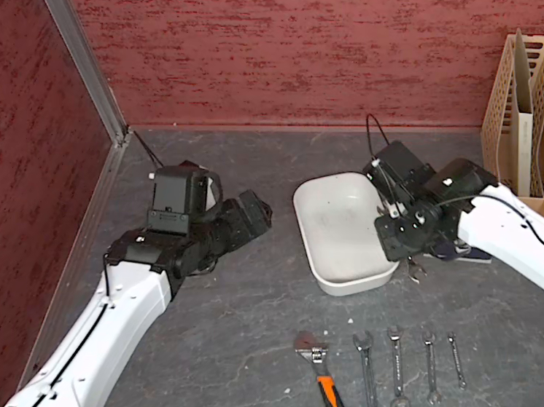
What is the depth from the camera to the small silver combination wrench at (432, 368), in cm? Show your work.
Opposite edges: (430, 336), (433, 401)
True size ≈ 10.5 cm
Size in pixels = √((433 − 430)² + (401 − 336)²) = 65 px
Focal length ≈ 530 px
Distance from the camera = focal length × true size ÷ size in pixels = 530 × 10.5 ÷ 65 = 85.6 cm
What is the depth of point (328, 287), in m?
0.914
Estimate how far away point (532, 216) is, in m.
0.547
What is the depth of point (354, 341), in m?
0.915
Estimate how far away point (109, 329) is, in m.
0.491
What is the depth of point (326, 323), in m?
0.936
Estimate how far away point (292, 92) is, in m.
1.185
